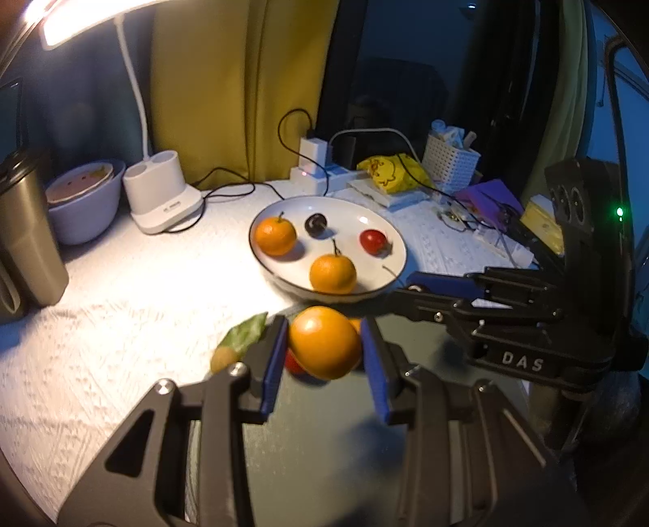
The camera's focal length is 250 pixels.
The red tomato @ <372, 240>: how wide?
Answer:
3.1 cm
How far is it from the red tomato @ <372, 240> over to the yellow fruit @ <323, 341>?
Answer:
19.6 cm
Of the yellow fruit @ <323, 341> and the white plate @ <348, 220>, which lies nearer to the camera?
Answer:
The yellow fruit
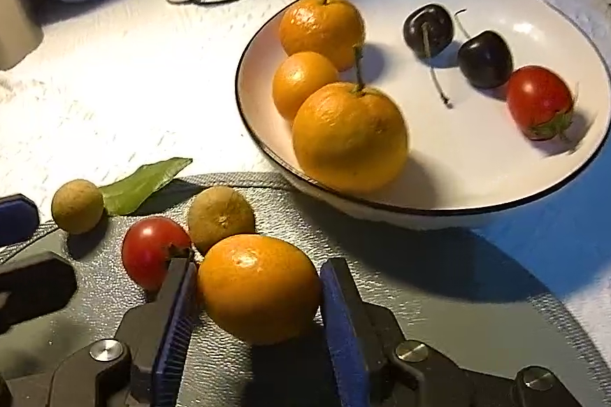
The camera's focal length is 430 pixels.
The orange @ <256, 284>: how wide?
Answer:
3.4 cm
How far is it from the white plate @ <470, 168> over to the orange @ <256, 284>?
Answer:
10.5 cm
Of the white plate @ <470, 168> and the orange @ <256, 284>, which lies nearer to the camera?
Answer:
The orange
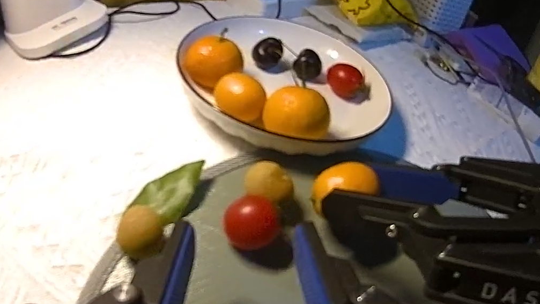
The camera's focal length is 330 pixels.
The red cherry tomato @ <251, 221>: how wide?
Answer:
2.7 cm
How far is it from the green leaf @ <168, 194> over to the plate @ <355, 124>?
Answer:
15.6 cm
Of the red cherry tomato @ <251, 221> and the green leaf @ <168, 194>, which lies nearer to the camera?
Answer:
The red cherry tomato
